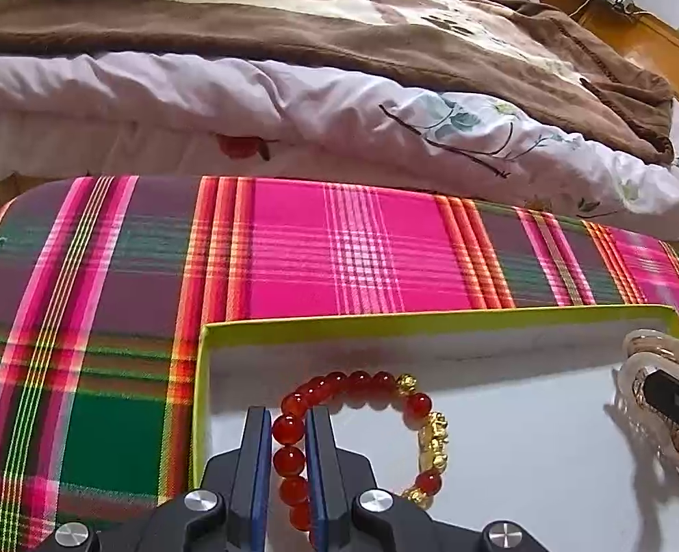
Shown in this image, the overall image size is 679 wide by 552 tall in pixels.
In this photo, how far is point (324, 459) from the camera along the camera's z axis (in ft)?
0.30

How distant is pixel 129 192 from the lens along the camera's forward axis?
20.7 centimetres

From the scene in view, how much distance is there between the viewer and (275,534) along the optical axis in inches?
4.65

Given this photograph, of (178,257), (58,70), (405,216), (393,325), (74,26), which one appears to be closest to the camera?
(393,325)

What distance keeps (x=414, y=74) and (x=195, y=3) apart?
1.249 ft

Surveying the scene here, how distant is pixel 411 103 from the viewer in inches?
19.00

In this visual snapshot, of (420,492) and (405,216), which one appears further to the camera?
(405,216)

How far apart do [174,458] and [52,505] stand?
0.05m

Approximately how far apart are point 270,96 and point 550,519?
46.8 cm

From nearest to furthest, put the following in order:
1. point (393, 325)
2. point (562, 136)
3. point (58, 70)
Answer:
point (393, 325) → point (58, 70) → point (562, 136)

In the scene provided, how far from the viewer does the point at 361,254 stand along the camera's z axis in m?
0.21

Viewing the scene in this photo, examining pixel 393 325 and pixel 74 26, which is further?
pixel 74 26

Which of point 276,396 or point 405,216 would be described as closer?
point 276,396

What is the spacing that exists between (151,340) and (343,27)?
2.140 ft

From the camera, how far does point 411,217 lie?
244 millimetres

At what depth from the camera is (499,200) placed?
0.54 metres

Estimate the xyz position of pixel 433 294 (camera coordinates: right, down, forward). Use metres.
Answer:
(0.048, 0.009, 0.209)

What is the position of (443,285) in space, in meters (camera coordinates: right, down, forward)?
(0.054, 0.005, 0.214)

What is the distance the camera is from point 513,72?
0.75 meters

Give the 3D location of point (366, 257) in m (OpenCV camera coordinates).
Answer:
(0.014, -0.009, 0.214)

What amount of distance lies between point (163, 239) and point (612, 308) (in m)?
0.23

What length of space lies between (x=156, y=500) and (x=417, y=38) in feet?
2.60

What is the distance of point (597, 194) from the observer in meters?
0.56
